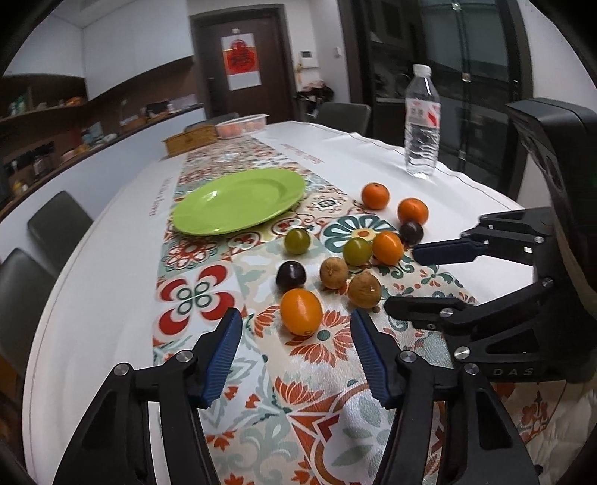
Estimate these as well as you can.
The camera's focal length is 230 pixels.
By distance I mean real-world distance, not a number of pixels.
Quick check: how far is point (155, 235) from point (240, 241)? 16.8cm.
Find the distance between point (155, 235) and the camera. 32.4cm.
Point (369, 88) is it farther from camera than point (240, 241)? Yes.
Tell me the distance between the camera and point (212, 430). 11.3cm.
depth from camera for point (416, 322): 11.3cm.
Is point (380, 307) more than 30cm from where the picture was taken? No.
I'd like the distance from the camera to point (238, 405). 12.8cm.
